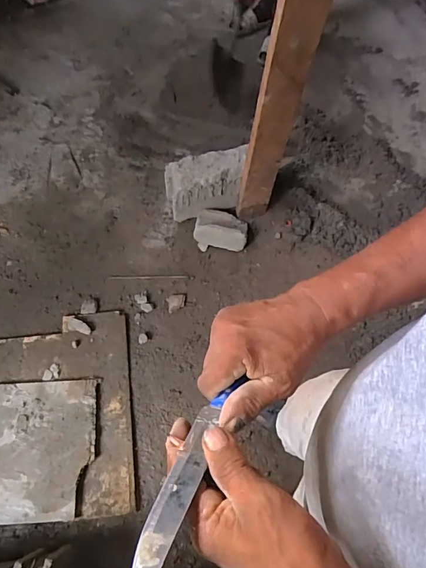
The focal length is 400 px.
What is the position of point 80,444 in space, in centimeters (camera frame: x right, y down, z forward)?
(-39.5, 47.9, 113.4)

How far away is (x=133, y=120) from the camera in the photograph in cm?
182.3

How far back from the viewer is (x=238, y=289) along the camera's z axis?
147.6 cm

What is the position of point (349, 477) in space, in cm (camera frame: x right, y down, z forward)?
(10.1, 14.4, 29.5)

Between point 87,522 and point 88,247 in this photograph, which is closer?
point 87,522

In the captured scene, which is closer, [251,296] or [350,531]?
[350,531]

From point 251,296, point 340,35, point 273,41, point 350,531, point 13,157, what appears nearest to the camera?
point 350,531

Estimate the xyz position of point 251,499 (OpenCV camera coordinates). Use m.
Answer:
(0.024, 0.136, 0.244)

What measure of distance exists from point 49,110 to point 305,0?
1.256 m

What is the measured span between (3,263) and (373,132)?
65.49 inches

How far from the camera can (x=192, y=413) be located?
4.086ft

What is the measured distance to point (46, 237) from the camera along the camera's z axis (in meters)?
1.494

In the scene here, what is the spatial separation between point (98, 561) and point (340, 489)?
39.64 inches

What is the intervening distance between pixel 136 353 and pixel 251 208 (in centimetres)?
68.3

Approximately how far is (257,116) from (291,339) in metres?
0.985

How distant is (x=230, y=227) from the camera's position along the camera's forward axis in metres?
1.496

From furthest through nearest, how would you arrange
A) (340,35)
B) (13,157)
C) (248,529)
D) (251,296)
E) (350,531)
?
1. (340,35)
2. (13,157)
3. (251,296)
4. (350,531)
5. (248,529)

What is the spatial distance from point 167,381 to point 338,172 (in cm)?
112.5

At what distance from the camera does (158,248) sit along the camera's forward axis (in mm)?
1512

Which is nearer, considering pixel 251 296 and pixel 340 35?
pixel 251 296

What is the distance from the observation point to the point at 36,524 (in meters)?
1.051

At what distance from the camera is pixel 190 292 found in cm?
143.6

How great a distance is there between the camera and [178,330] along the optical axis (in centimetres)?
136.6
